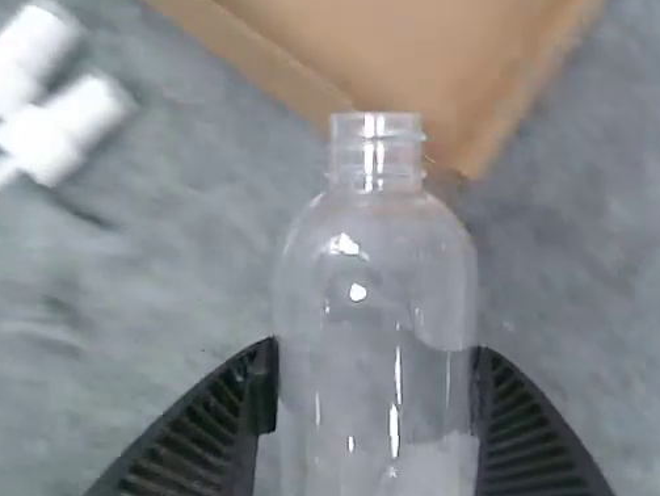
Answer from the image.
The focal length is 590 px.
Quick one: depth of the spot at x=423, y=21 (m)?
0.245 m.
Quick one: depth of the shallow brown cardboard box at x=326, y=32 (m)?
0.241 m.
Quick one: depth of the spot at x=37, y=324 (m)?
0.220 m.
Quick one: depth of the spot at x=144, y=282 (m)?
0.226 m.
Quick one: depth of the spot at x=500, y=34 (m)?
0.247 m.
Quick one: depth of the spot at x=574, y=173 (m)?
0.247 m.
